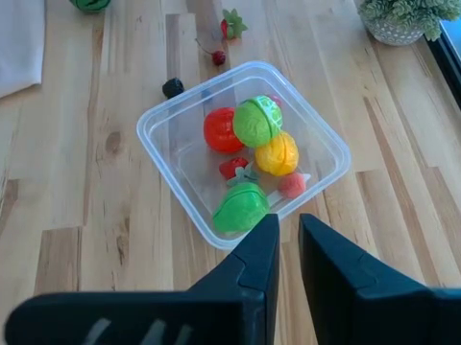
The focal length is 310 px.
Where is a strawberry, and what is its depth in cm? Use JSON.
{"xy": [229, 167], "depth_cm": 35.4}
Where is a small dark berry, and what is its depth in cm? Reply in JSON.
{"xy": [173, 87], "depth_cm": 40.1}
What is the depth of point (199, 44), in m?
0.45
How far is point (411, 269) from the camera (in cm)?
34.5
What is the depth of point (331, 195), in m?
0.37
